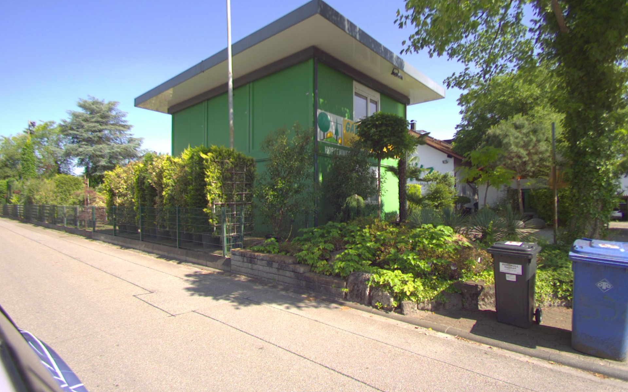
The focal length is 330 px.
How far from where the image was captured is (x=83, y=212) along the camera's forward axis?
14.6m

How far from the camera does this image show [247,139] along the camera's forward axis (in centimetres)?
1157

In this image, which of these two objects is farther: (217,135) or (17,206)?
(17,206)

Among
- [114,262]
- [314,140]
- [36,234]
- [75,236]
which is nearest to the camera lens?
[314,140]

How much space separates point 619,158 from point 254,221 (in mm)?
7425

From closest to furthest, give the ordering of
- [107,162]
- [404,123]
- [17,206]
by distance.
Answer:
1. [404,123]
2. [17,206]
3. [107,162]

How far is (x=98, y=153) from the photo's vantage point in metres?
47.4

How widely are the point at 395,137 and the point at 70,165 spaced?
200 ft

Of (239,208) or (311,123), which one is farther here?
(311,123)

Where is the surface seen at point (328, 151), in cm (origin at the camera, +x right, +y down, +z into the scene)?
(45, -131, 1002)

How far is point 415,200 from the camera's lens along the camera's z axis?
10.7 m

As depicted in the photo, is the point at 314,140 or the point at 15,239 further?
the point at 15,239

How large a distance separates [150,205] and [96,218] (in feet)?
16.1

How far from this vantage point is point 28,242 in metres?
12.9

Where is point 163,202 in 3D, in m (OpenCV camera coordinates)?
(-4.52, 0.18, 9.75)

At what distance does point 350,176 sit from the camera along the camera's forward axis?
8989mm

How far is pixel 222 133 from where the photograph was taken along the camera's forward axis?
12.7 m

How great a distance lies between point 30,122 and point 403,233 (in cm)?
3376

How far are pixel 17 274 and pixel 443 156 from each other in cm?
2791

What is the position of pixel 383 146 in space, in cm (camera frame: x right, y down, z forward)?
(216, -149, 1014)

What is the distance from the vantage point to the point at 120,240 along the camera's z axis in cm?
1135

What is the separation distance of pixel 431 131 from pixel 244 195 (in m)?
6.26

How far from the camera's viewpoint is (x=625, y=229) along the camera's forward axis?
574cm
